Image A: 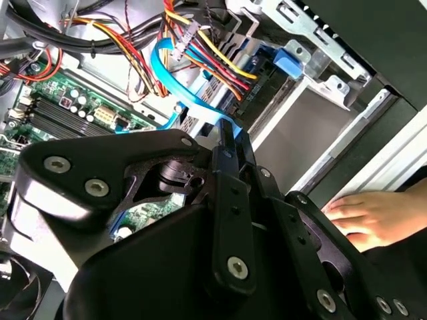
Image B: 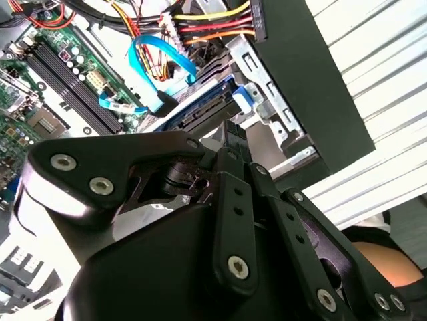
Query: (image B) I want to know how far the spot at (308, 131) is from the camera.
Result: About 182 mm
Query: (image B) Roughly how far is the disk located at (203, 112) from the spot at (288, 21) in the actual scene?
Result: About 82 mm
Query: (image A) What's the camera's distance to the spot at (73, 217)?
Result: About 66 mm
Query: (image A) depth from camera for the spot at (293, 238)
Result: About 85 mm
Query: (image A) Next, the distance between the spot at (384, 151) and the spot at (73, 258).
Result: About 434 mm
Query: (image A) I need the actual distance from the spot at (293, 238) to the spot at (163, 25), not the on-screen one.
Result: About 197 mm
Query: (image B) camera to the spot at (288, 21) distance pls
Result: About 148 mm
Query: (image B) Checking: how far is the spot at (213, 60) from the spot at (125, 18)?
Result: About 93 mm
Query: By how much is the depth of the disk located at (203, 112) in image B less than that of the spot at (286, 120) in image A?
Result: 83 mm
